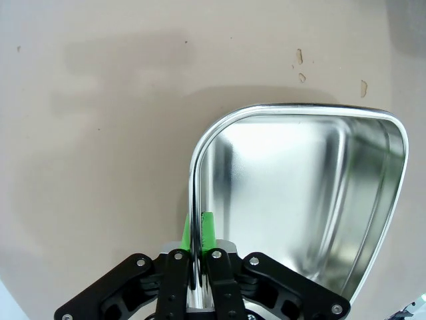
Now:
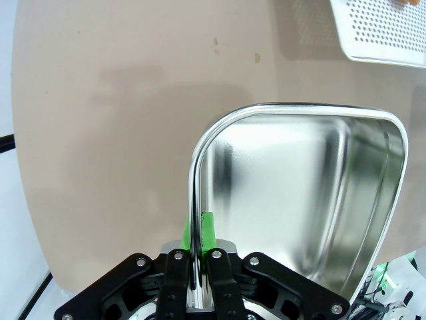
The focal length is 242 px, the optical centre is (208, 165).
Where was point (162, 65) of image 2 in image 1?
[201, 93]
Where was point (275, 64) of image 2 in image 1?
[388, 90]
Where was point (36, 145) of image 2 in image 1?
out of view
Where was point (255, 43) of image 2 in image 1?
[365, 51]
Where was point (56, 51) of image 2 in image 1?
out of view
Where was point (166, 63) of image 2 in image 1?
[210, 89]
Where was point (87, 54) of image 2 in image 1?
[43, 77]
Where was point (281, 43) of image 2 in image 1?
[394, 55]
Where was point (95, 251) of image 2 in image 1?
out of view
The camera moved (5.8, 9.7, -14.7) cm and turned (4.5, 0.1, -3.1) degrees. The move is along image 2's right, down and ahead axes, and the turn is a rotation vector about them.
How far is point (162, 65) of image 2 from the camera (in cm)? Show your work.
In image 1: (201, 93)
Lens distortion: too large to triangulate
Depth by eye ~ 29.3 cm
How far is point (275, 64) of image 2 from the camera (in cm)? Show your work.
In image 1: (388, 90)
Lens distortion: too large to triangulate
Depth by eye ~ 30.3 cm
